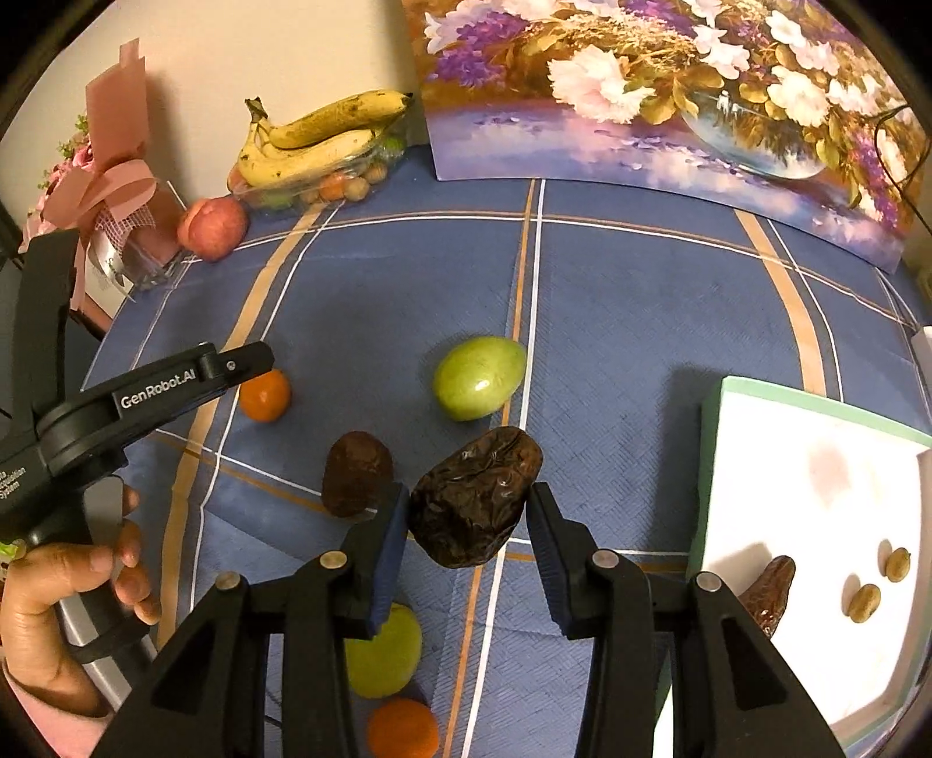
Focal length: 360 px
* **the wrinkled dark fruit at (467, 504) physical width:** 3.1 cm
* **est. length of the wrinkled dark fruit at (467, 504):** 5.3 cm
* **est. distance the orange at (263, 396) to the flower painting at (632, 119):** 34.9 cm
